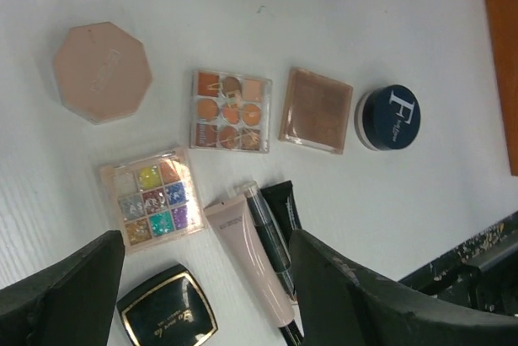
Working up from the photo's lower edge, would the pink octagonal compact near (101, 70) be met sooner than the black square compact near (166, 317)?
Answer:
No.
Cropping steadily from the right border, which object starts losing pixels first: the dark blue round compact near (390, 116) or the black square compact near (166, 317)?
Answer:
The dark blue round compact.
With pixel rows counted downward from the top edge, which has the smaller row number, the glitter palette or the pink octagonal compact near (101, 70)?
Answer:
The pink octagonal compact.
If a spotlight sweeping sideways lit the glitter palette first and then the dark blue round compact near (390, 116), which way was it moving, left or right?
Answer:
Right.
